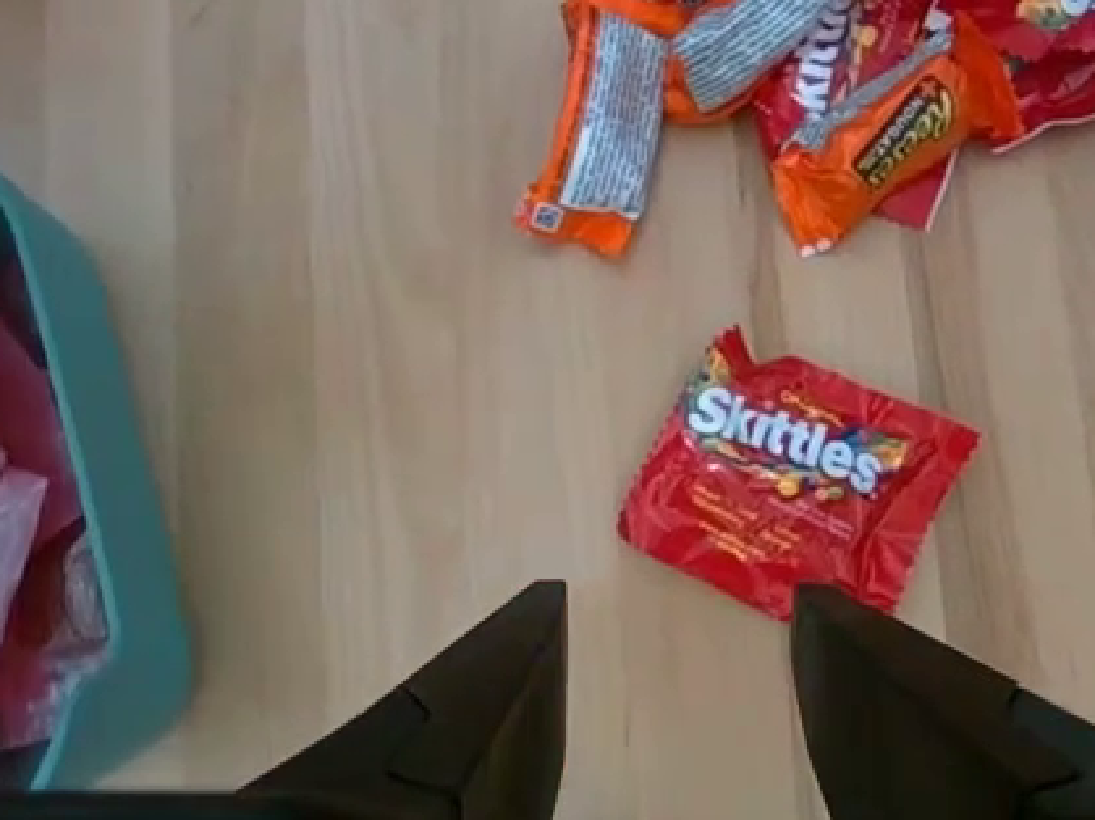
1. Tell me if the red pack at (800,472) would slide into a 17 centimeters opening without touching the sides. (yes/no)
Yes.
